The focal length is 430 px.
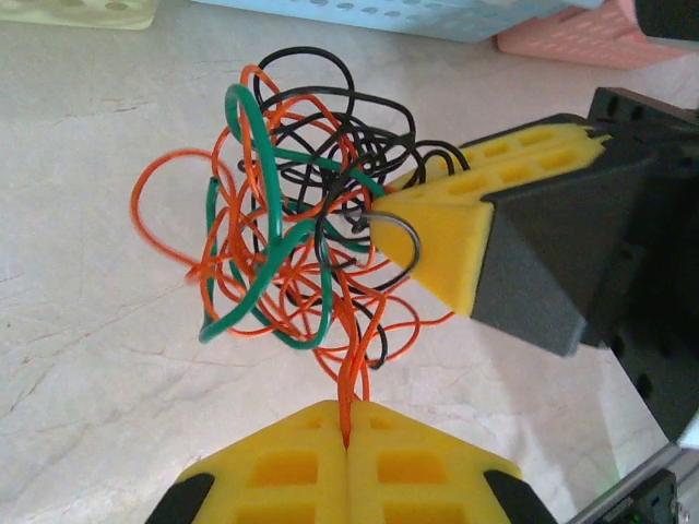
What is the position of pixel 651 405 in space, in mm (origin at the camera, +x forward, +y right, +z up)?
(110, 80, -37)

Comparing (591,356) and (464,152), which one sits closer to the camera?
(464,152)

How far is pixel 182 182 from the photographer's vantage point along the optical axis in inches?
7.68

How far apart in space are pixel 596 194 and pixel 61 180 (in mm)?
188

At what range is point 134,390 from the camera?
0.186 metres

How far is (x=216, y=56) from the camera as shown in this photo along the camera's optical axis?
0.660 ft

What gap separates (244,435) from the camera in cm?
21.2

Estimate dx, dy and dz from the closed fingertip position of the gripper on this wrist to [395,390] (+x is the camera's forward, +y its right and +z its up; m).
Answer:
(0.167, 0.031, -0.042)

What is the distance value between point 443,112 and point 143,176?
0.608ft

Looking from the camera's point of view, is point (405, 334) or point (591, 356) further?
point (591, 356)

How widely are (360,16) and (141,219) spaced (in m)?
0.151

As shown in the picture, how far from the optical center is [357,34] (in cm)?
24.1

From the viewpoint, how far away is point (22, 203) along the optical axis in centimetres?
16.5

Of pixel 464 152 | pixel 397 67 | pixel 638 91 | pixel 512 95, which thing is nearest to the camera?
pixel 464 152

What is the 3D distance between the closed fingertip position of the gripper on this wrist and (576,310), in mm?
68

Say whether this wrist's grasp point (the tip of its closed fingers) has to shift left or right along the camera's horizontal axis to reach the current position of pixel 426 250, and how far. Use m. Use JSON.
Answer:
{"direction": "right", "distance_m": 0.022}

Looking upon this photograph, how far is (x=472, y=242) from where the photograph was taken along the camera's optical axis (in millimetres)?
106

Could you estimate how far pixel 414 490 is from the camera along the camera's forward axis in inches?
2.31

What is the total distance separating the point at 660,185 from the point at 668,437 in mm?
61

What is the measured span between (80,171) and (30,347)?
0.073 meters

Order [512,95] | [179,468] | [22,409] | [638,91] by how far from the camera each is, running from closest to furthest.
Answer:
[22,409]
[179,468]
[512,95]
[638,91]

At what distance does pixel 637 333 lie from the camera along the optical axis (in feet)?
0.377

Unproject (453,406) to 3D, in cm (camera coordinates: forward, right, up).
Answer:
(28.4, 7.3, -9.5)

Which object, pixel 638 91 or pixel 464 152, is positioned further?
pixel 638 91

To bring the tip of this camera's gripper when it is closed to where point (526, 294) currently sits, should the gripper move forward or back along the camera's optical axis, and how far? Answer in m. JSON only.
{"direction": "forward", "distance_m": 0.019}

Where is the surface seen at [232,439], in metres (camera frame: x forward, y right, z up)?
(0.209, -0.054, -0.086)

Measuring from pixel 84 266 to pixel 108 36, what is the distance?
0.097m
